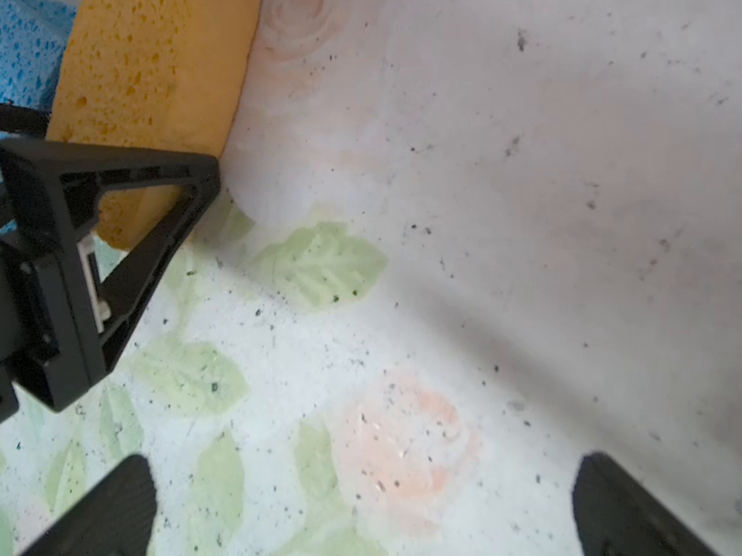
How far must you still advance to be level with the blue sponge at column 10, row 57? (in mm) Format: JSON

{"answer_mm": 157}

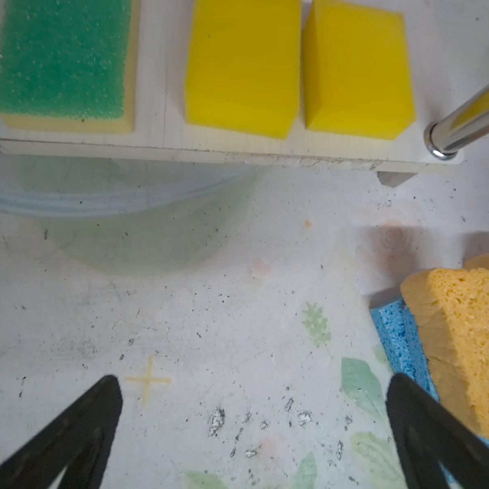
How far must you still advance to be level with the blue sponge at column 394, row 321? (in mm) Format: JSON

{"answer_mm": 116}

